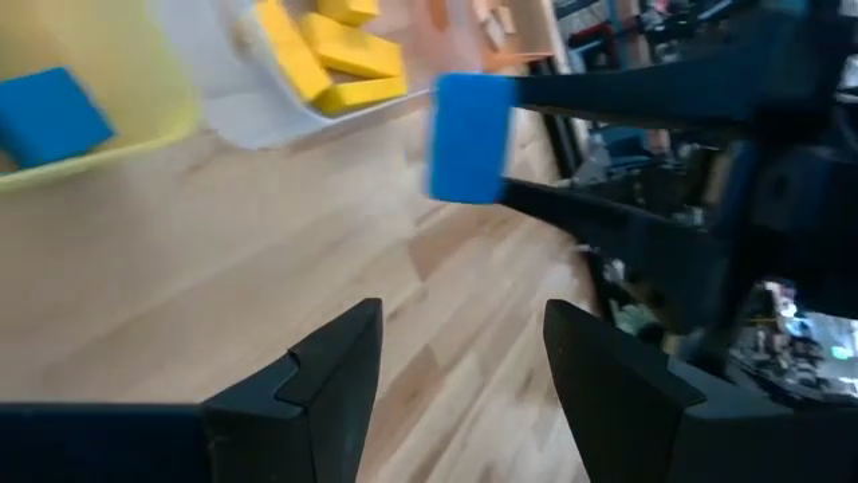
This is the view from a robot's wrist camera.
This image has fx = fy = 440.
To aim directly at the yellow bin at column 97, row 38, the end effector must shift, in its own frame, up.
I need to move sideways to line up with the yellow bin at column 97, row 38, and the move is 6.1 inches to the left.
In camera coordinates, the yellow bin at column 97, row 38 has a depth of 7.3 inches.
